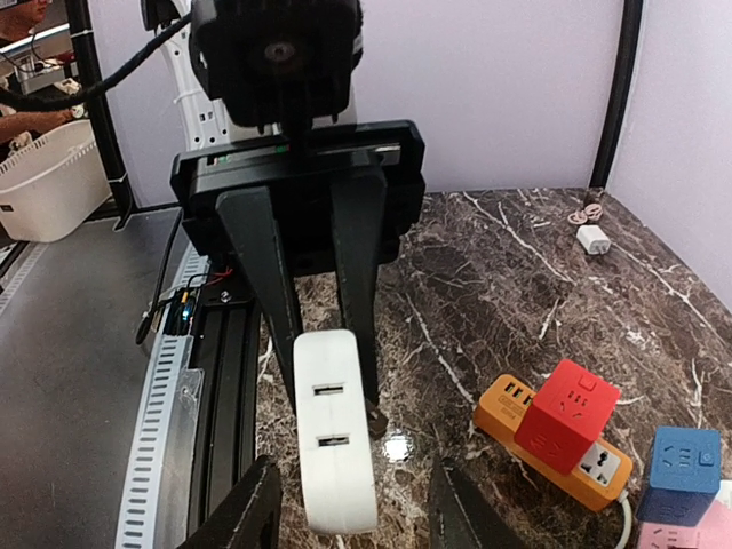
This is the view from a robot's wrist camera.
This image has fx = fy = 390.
[request] Would the red cube socket @ [567, 414] be on the right or left hand side of a person facing the camera head-on?
[reply] left
[request] To push the white adapter @ [336, 469] toward the plug @ [596, 485], should I put my hand on the right or left side of the white adapter @ [336, 469], as seen from the camera?
[reply] left
[request] If a tape measure were stretched from the white adapter @ [336, 469] to the red cube socket @ [567, 414], which way would it unroll in the image, left or right?
[reply] right
